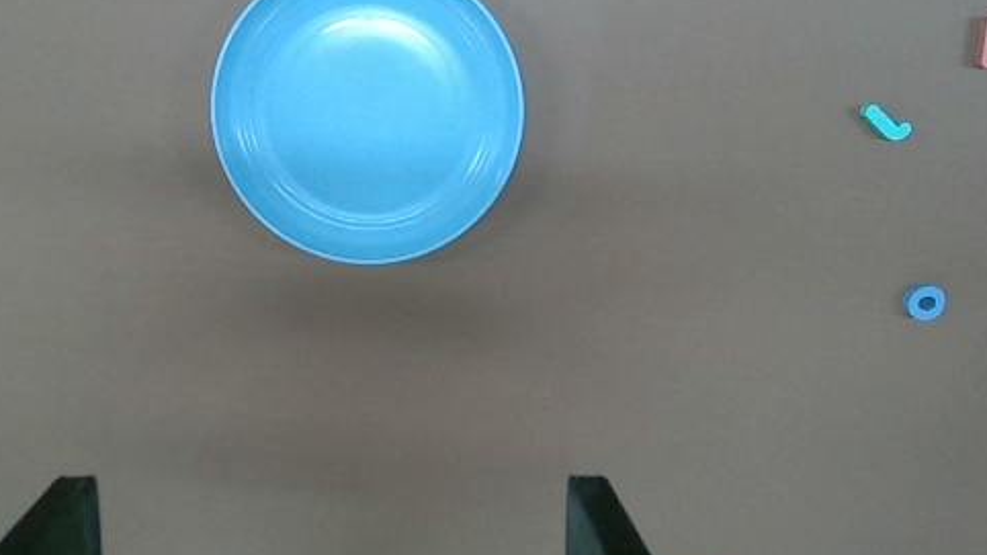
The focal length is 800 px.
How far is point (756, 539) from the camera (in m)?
0.58
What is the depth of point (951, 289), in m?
0.54
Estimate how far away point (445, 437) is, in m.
0.57
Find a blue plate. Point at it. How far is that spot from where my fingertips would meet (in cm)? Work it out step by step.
Where the fingertips would meet: at (335, 493), depth ≈ 16.4 cm
Blue plate: at (365, 105), depth ≈ 51.8 cm
Forward = object depth − fingertip depth = 51.8 − 16.4 = 35.4 cm
Right of the fingertips ≈ -0.2 cm
Down from the fingertips ≈ -11.9 cm
Distance = √(forward² + right² + down²) = √(35.4² + (-0.2)² + (-11.9)²) = 37.3 cm
